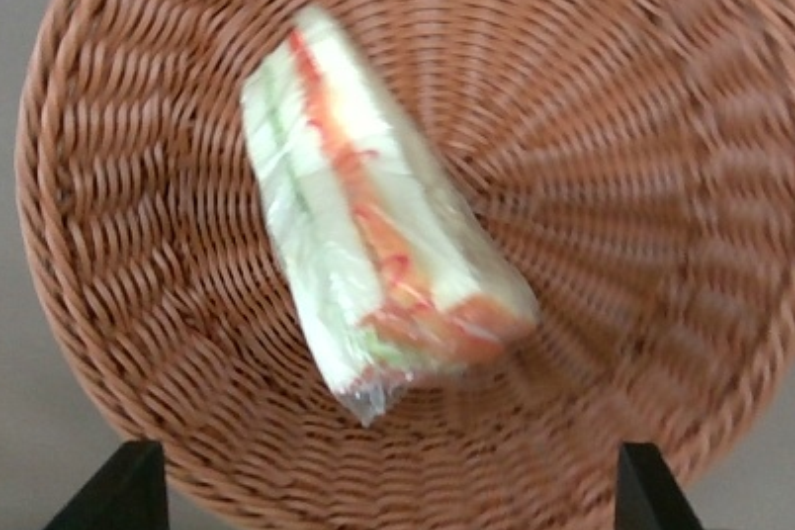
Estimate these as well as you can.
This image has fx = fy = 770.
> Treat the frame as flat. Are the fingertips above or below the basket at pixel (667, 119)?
In the frame, the fingertips are below the basket at pixel (667, 119).
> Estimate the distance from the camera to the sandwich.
I'd estimate 8.6 inches.
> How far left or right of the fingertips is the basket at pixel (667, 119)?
My estimate is 3.9 inches to the right.
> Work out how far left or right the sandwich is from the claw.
Around 0.4 inches to the left.
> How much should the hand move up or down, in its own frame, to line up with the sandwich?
Around 1.6 inches up, I think.
